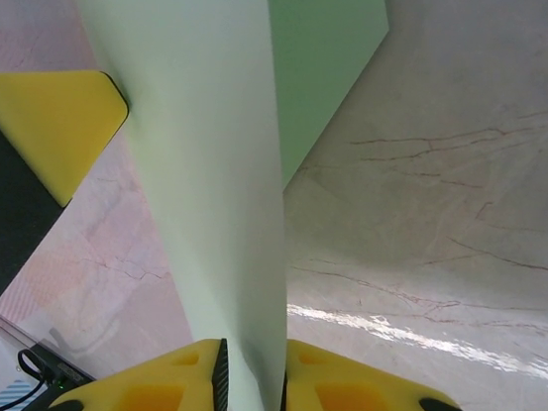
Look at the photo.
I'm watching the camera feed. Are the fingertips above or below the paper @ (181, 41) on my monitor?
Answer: The fingertips appear below the paper @ (181, 41) in the image.
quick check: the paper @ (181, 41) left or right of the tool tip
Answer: The paper @ (181, 41)? left.
